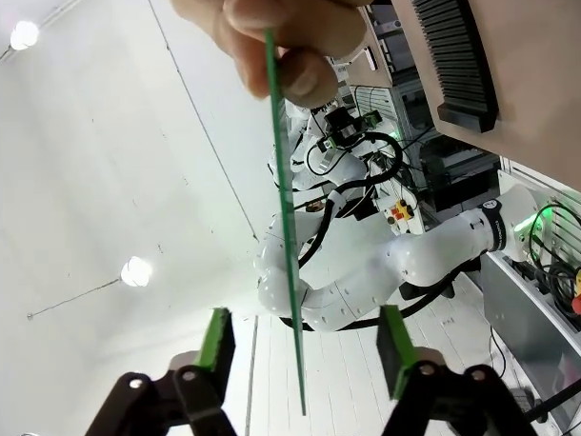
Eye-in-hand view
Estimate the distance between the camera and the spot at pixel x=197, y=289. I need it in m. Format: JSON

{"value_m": 5.29}

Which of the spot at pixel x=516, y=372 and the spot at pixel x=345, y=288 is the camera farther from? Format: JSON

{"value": "spot at pixel x=516, y=372"}

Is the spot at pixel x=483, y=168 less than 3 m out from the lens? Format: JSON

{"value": true}

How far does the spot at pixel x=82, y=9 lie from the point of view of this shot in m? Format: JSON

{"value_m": 3.65}

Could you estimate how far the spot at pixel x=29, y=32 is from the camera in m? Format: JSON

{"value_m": 2.42}

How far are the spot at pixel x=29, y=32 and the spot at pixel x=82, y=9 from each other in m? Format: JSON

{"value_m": 1.66}

